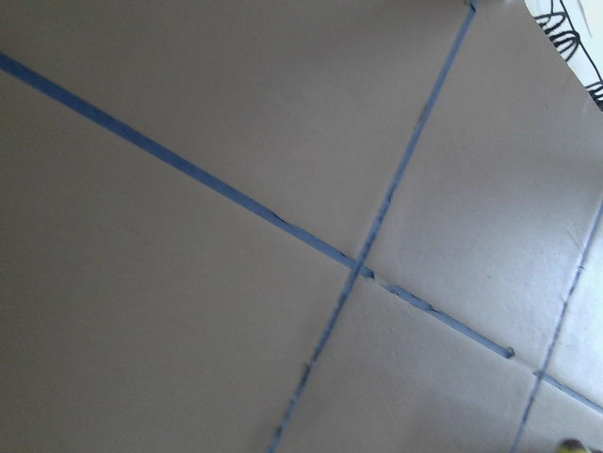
Q1. Give me the depth of the spot at pixel 236,62.
a: 192 cm
b: 63 cm
c: 36 cm
d: 110 cm
A1. c

Q2. What's the distance from my viewpoint to the spot at pixel 351,327?
a: 45 cm
b: 77 cm
A2. a

Q3. Camera-to-spot at pixel 334,242 range?
a: 43 cm
b: 71 cm
A3. a

Q4. How far is the spot at pixel 68,248 from me, looking through this camera?
a: 65 cm
b: 31 cm
c: 14 cm
A4. b

